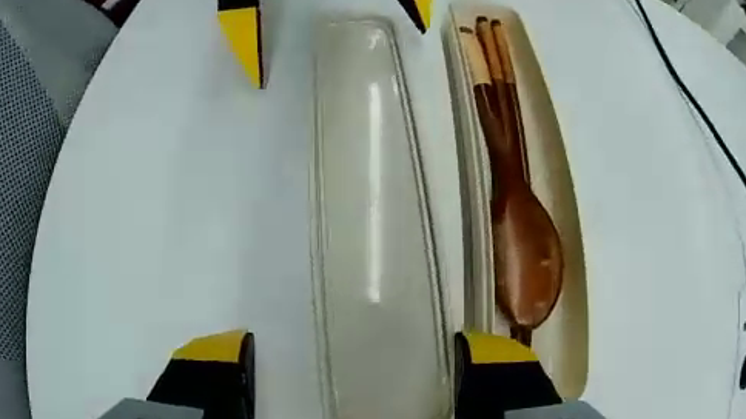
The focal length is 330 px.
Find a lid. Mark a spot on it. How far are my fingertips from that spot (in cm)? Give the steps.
Where the fingertips would meet: at (375, 323), depth ≈ 12.8 cm
Lid: at (370, 216), depth ≈ 14.7 cm
Forward = object depth − fingertip depth = 14.7 − 12.8 = 1.9 cm
Right of the fingertips ≈ -0.1 cm
Down from the fingertips ≈ -4.4 cm
Straight-line distance = √(forward² + right² + down²) = √(1.9² + (-0.1)² + (-4.4)²) = 4.8 cm
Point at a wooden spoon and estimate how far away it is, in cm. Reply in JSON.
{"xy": [527, 247], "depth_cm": 12.4}
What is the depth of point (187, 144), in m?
0.17
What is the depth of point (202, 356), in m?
0.08
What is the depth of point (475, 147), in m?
0.14
